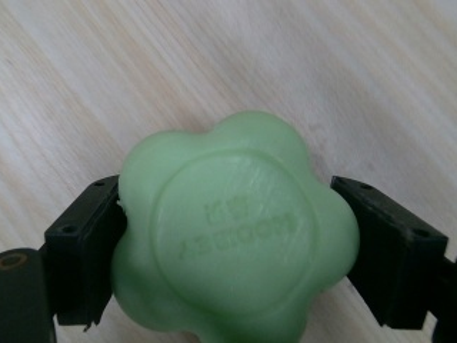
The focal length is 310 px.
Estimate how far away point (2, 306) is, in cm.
5.2
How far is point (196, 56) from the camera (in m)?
0.110
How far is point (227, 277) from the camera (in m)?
0.066
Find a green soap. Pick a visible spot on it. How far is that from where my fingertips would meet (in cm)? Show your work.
Where the fingertips would meet: at (220, 195), depth ≈ 11.2 cm
Green soap: at (240, 240), depth ≈ 6.6 cm
Forward = object depth - fingertip depth = 6.6 - 11.2 = -4.6 cm
Right of the fingertips ≈ 0.1 cm
Down from the fingertips ≈ 0.6 cm
Total distance = √(forward² + right² + down²) = √((-4.6)² + 0.1² + 0.6²) = 4.6 cm
